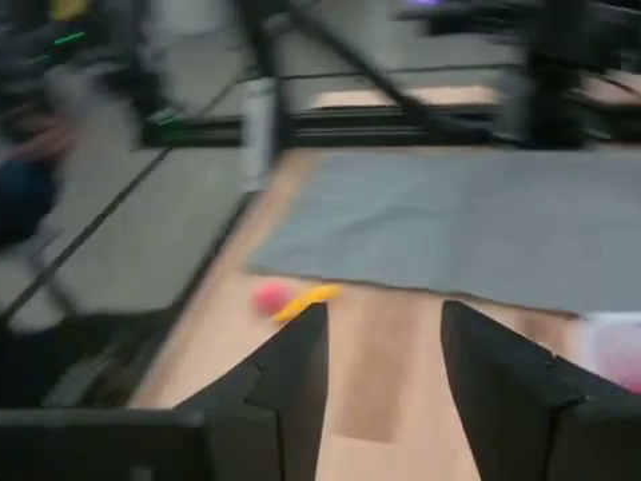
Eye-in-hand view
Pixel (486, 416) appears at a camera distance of 7.8 cm.
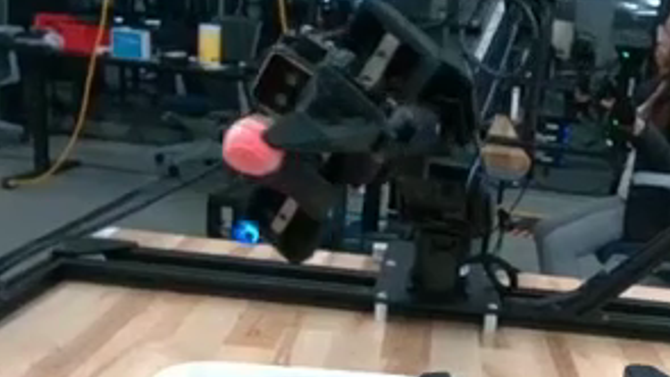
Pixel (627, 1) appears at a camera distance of 428.7 cm.
